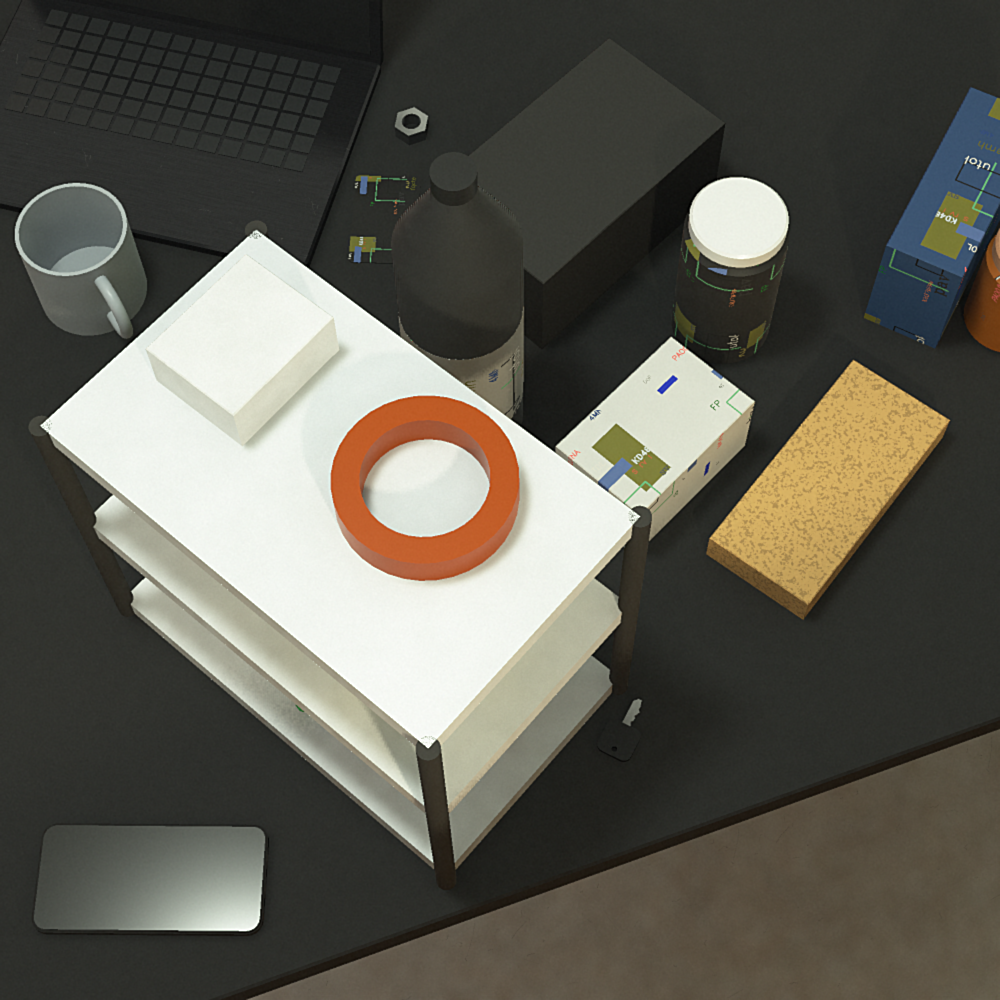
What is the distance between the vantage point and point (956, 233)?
138.1cm

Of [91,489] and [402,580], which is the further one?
[91,489]

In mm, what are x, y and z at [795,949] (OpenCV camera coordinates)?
(331, 504, 2069)

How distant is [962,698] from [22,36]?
958 mm

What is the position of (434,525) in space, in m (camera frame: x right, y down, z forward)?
(-0.038, 0.015, 1.082)

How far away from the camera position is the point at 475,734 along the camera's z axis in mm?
1162

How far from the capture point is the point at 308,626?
1.054 metres

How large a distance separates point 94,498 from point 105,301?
0.156 metres

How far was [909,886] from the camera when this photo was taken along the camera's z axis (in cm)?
209.9

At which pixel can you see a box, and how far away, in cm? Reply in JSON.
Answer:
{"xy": [827, 488], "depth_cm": 137.0}

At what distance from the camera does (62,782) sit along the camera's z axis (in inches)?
51.37

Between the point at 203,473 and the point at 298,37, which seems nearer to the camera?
the point at 203,473

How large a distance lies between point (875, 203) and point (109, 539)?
694mm

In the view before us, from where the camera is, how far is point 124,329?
141.4 centimetres

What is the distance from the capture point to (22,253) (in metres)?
1.402

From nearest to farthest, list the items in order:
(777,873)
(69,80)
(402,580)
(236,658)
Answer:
(402,580), (236,658), (69,80), (777,873)

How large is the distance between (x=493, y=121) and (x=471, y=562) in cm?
61.3

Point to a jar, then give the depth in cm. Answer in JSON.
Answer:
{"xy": [729, 269], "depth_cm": 133.4}

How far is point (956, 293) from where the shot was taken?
54.55 inches
